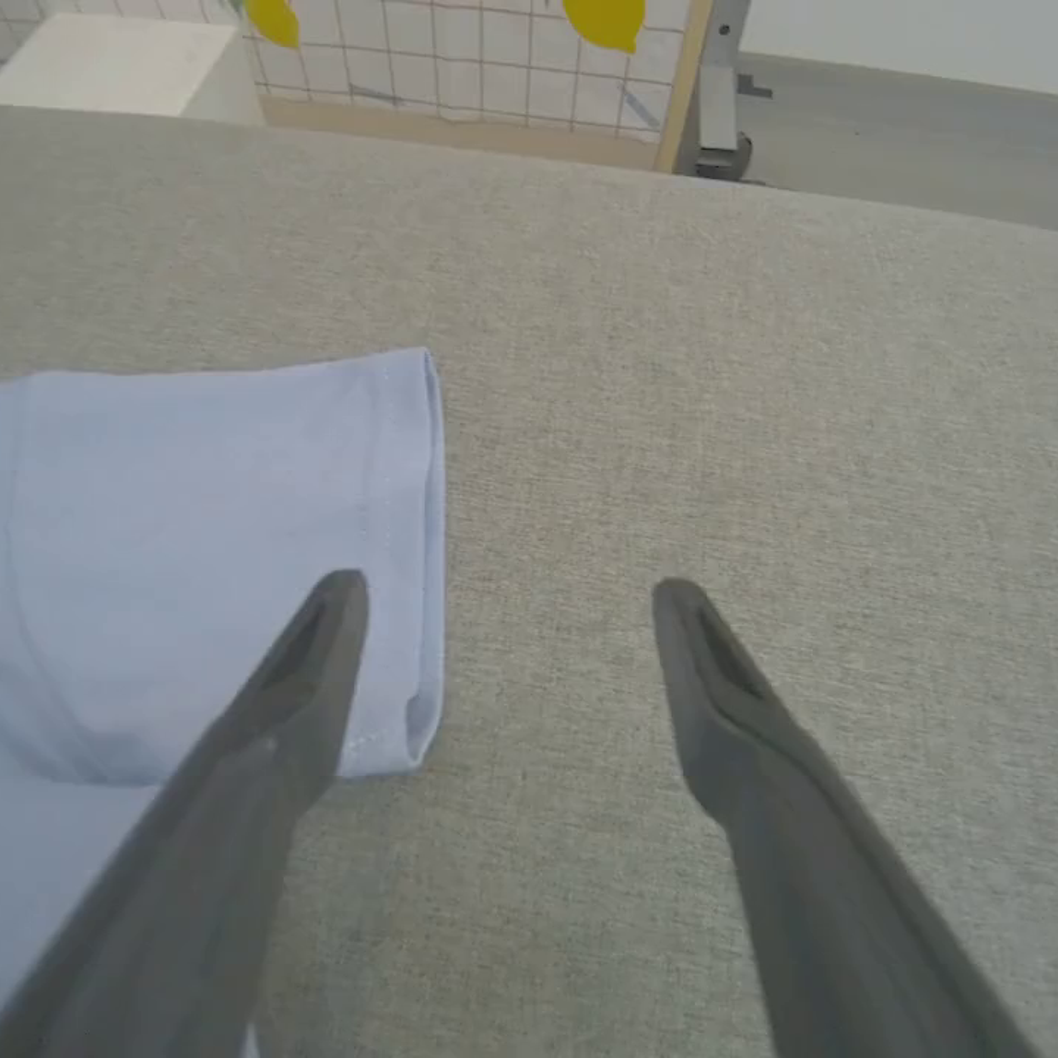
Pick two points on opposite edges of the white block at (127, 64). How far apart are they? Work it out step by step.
Physical span ≈ 24.9 cm
Endpoints: (13, 55), (252, 75)
Span in pixels = √((252 − 13)² + (75 − 55)²) = 240 px
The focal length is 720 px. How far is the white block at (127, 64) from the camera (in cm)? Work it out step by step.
Depth = focal length × physical span ÷ span in pixels = 720 × 24.9 ÷ 240 = 74.7 cm
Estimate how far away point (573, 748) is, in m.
0.181
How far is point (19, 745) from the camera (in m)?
0.178
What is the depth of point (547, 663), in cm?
19.2
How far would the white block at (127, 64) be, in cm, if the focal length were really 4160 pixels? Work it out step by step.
Depth = focal length × physical span ÷ span in pixels = 4160 × 24.9 ÷ 240 = 431.6 cm
